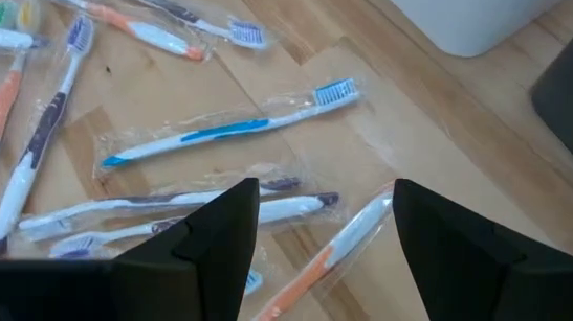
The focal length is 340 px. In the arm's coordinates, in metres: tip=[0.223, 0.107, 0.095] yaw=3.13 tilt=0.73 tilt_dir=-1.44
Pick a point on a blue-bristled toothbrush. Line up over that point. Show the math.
Blue-bristled toothbrush: at (334, 95)
Where the gripper would land: (333, 227)
Error right in the image ≈ 0.004 m
Error up in the image ≈ 0.085 m
Image right, in the arm's axes = (cos(yaw), sin(yaw)) = (cos(3.13), sin(3.13)) = (-1.000, 0.012)
Image up, in the arm's axes = (-sin(yaw), cos(yaw)) = (-0.012, -1.000)
Move = error right × image right + error up × image up = 0.004 × (-1.000, 0.012) + 0.085 × (-0.012, -1.000) = (-0.005, -0.085) m
New position = tip + move = (0.223, 0.107) + (-0.005, -0.085) = (0.218, 0.022) m
Distance to move = √((-0.005)² + (-0.085)²) = 0.085 m
Lined up before the move (within 0.02 m)? 0.085 ≥ 0.02, so no
